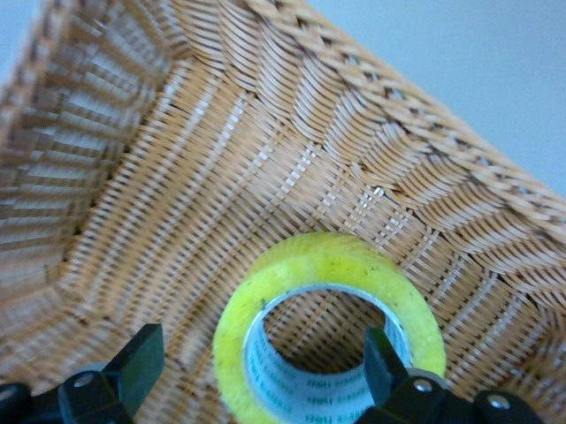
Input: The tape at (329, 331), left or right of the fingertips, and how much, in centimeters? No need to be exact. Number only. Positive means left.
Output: -4
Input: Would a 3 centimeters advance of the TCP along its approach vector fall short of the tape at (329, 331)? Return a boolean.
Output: true
